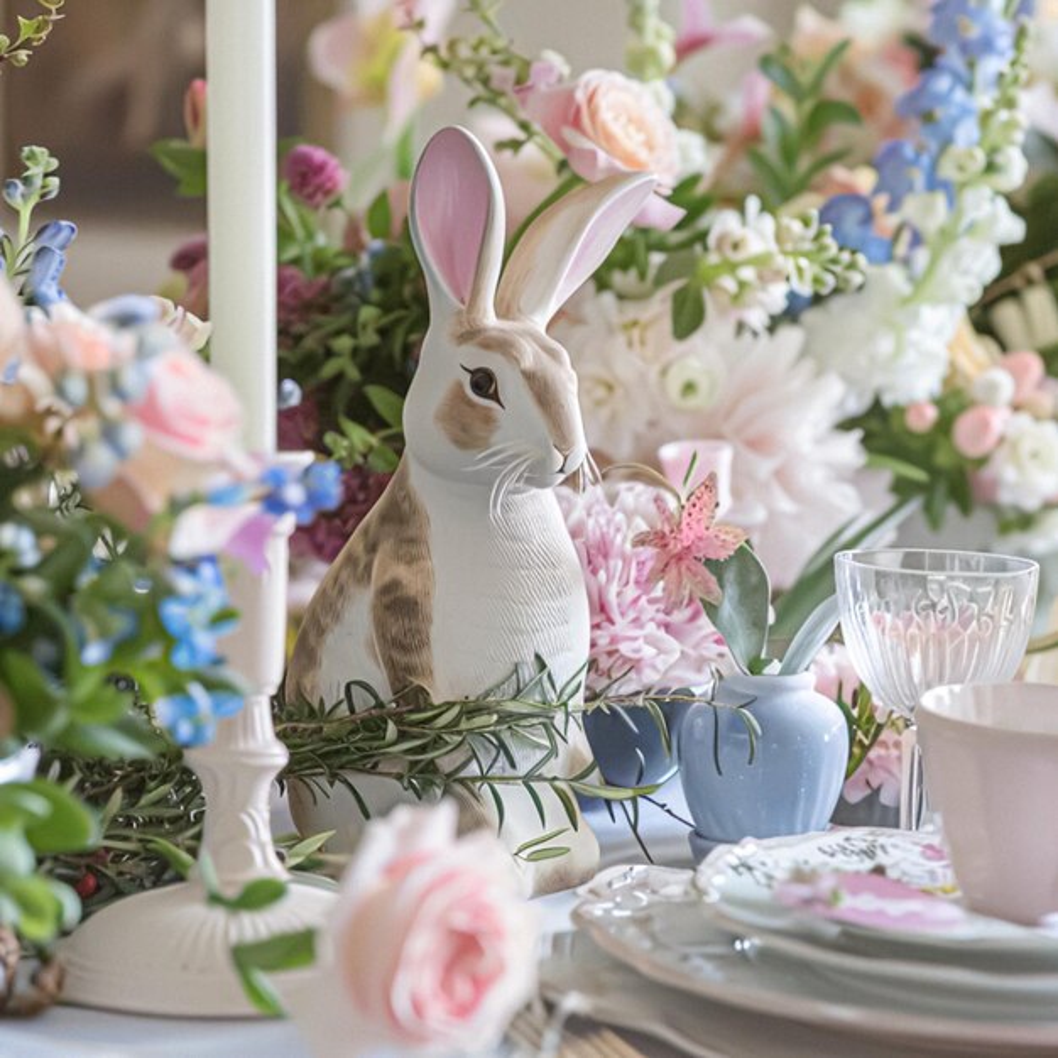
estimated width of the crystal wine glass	8 cm.
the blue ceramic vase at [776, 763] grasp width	7 cm.
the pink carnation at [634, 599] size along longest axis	9 cm.
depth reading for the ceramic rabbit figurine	105 cm.
